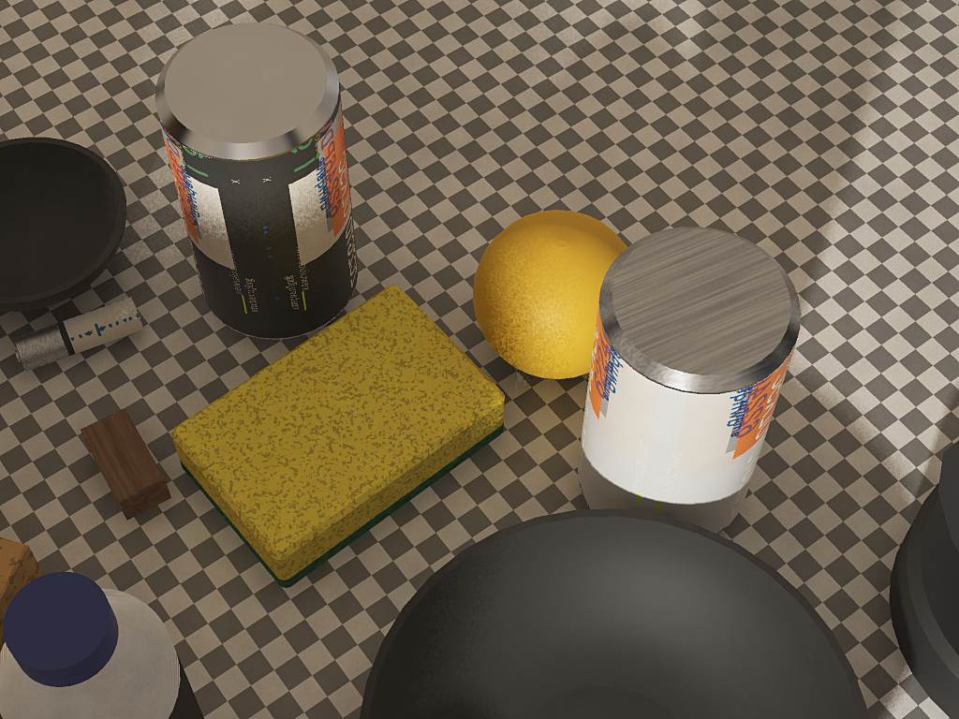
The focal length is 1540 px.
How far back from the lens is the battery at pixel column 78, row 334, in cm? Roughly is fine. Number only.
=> 62
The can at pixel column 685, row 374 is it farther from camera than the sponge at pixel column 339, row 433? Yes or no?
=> No
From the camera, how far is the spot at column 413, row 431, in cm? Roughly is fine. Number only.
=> 58
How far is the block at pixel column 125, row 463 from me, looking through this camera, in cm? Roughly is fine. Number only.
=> 59
